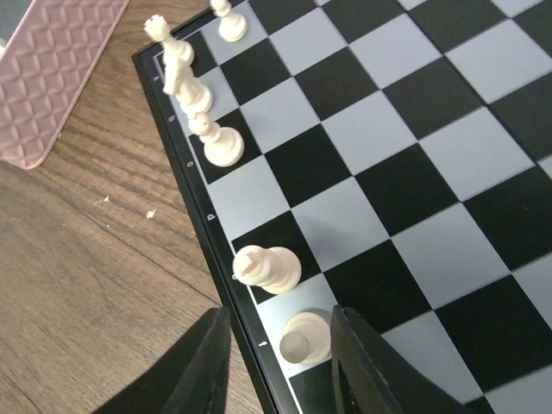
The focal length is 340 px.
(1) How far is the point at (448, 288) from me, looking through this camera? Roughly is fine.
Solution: That's 5 inches.
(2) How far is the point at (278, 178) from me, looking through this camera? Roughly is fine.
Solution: That's 6 inches.
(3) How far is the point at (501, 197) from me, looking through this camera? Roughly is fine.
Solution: That's 5 inches.
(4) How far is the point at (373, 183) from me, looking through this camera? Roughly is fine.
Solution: That's 6 inches.
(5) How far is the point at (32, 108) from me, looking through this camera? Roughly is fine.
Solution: That's 8 inches.
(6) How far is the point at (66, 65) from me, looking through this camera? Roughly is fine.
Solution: That's 9 inches.
